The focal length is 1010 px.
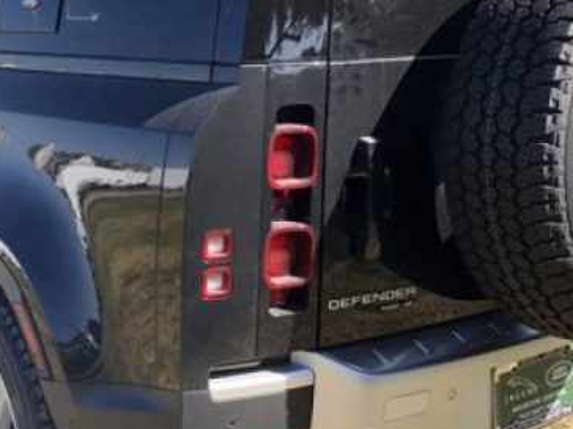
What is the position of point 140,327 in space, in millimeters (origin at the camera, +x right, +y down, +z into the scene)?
(-308, 240, 2118)

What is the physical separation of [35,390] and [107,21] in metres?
0.89

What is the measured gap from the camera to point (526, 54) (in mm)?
2114

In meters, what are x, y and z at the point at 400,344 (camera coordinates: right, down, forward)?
(0.26, 0.30, 2.36)

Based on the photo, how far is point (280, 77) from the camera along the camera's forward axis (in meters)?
2.08

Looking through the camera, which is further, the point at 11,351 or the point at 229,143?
the point at 11,351

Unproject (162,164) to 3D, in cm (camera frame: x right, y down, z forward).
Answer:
(-25, -10, 204)

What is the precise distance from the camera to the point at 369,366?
7.36 ft

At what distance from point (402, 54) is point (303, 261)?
52 centimetres

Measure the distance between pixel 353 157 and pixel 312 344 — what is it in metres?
0.42

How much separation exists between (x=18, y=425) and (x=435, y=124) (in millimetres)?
1220

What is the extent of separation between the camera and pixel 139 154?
209 cm

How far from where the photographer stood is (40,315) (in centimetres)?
229

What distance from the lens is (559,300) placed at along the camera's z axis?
2165 mm

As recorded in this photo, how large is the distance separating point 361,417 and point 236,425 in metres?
0.27

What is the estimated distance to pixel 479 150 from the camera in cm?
214

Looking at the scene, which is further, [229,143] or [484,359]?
[484,359]

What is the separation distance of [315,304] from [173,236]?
0.37 m

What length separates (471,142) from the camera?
216 cm

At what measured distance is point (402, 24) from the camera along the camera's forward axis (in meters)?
2.27
